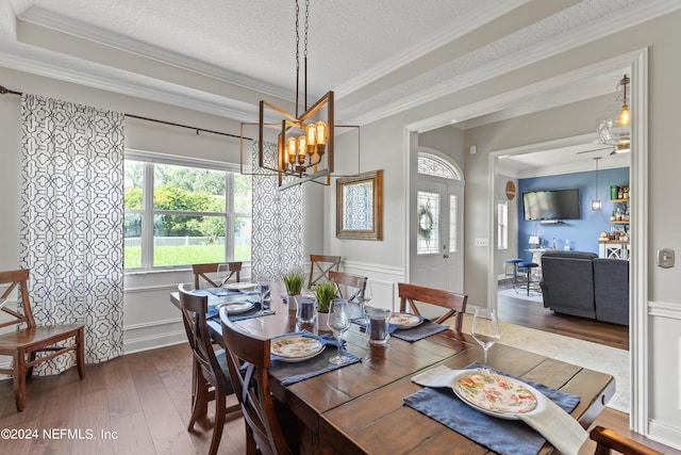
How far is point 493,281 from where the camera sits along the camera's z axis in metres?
4.73

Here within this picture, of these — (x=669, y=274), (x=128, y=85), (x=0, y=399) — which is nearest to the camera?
(x=669, y=274)

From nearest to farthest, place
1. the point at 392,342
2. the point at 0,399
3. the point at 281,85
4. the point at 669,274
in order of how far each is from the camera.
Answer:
the point at 392,342 < the point at 669,274 < the point at 0,399 < the point at 281,85

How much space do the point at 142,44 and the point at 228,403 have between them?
3.28 m

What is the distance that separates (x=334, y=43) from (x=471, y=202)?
3312 millimetres

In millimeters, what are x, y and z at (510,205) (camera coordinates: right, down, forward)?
(4790, -631, 8906)

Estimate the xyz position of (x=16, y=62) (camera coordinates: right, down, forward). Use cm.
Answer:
(-284, -145, 277)

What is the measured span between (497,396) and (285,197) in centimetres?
365

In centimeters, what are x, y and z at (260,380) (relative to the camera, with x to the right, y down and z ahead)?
(-28, 53, 109)

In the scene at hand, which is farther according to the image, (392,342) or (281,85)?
(281,85)

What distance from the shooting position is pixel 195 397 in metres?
2.17

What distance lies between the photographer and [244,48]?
3039 mm

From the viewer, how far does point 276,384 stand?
3.92 ft

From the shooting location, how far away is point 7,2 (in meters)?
2.24

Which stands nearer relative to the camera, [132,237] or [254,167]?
[132,237]

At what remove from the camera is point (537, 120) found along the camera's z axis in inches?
175

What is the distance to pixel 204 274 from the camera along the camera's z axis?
11.3ft

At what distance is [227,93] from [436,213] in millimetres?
3231

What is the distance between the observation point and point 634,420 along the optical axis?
6.93 ft

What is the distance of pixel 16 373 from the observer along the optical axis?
2277mm

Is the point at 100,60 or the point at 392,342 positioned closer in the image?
the point at 392,342

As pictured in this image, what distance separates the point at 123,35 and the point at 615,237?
9.66 meters

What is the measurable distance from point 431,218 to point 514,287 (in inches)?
162
